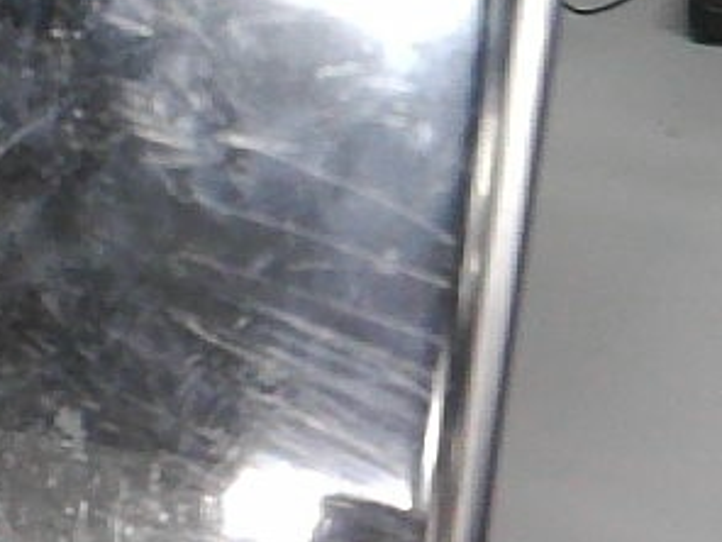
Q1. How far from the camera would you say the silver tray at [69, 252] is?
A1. about 218 mm

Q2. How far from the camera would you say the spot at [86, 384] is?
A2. about 217 mm

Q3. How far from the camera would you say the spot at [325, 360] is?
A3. about 199 mm

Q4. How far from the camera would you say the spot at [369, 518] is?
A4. about 198 mm

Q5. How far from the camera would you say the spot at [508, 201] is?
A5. about 164 mm

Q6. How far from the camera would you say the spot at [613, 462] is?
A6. about 1490 mm

